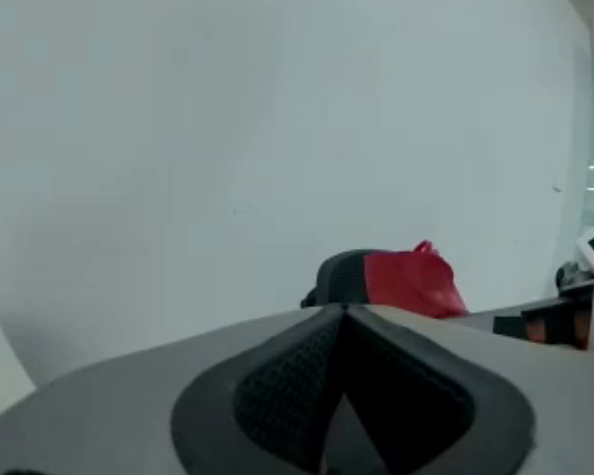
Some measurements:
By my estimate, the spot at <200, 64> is 0.52m from the camera.
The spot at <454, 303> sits 0.22m from the camera.
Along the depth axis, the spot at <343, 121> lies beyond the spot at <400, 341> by 0.56m.
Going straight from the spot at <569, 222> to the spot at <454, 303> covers 1.55m.
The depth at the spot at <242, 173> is 0.61m.
